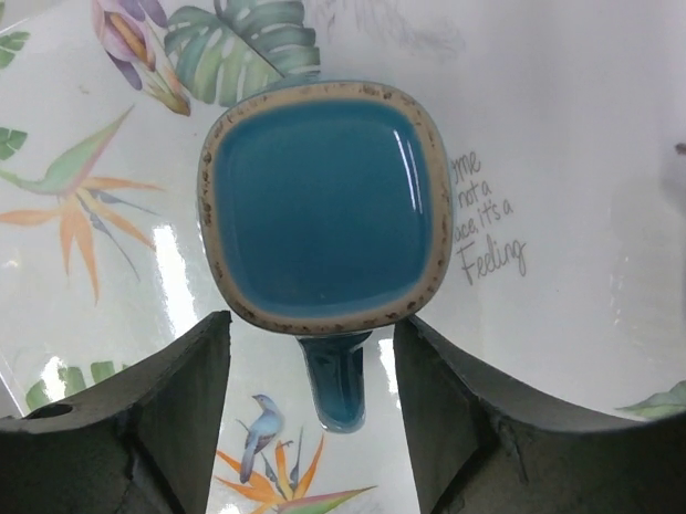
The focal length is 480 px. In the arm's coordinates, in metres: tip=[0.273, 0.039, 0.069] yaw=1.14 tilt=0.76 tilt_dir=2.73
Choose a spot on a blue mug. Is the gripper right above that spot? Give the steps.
Blue mug: pixel (326, 203)
Spot straight below the gripper: (311, 320)
Error right in the picture ≈ 0.004 m
Error up in the picture ≈ 0.036 m
Picture right, in the arm's axes = (cos(yaw), sin(yaw)) = (cos(1.14), sin(1.14)) = (0.418, 0.909)
Picture up, in the arm's axes = (-sin(yaw), cos(yaw)) = (-0.909, 0.418)
Move = error right × picture right + error up × picture up = 0.004 × (0.418, 0.909) + 0.036 × (-0.909, 0.418) = (-0.031, 0.019) m
Goal = tip + move = (0.273, 0.039) + (-0.031, 0.019) = (0.242, 0.058) m
Length of the move = √((-0.031)² + 0.019²) = 0.036 m
Lined up (within 0.02 m)? 0.036 ≥ 0.02, so no
